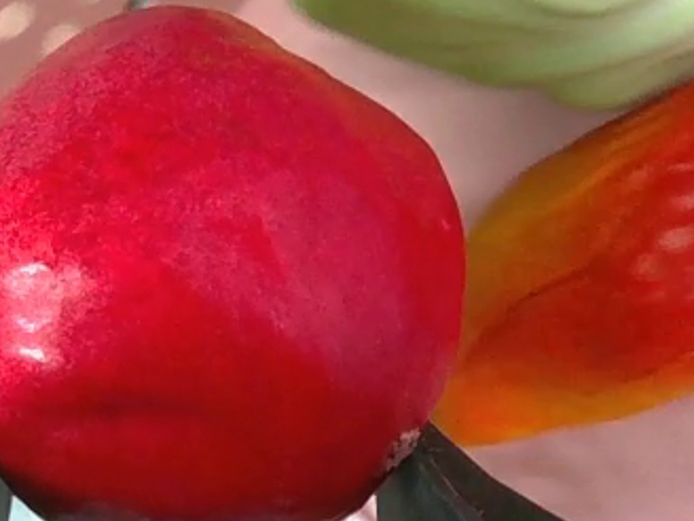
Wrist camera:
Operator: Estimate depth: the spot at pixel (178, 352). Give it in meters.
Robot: 0.099 m
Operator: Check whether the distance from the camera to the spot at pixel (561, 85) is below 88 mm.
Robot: no
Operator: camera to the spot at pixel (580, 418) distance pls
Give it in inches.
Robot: 7.3 in
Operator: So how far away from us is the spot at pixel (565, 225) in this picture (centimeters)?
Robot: 17.3 cm
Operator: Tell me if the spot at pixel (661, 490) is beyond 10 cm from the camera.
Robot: yes
